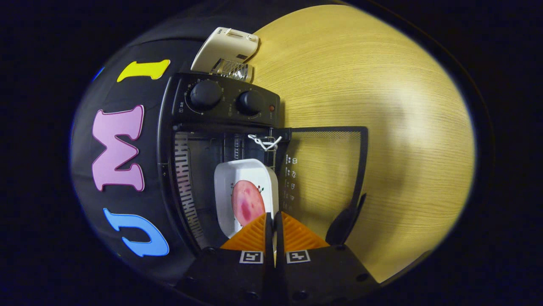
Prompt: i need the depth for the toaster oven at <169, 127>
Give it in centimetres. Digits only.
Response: 10.9

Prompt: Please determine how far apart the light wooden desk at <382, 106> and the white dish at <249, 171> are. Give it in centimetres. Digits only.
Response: 21.1

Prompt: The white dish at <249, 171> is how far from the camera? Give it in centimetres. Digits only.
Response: 19.8

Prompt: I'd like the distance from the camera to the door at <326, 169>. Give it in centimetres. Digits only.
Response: 18.5

